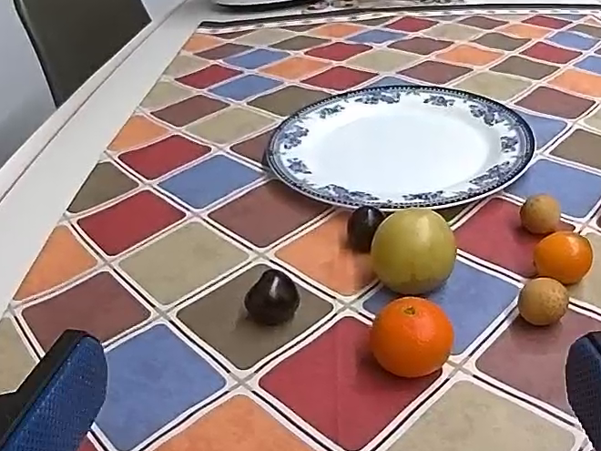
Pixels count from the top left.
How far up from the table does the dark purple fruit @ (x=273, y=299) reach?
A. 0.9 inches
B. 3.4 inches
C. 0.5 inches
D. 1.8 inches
A
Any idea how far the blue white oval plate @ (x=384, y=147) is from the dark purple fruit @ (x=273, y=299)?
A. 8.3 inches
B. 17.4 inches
A
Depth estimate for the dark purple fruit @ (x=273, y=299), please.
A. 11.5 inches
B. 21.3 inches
A
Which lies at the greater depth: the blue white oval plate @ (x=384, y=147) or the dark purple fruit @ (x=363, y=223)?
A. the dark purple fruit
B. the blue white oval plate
B
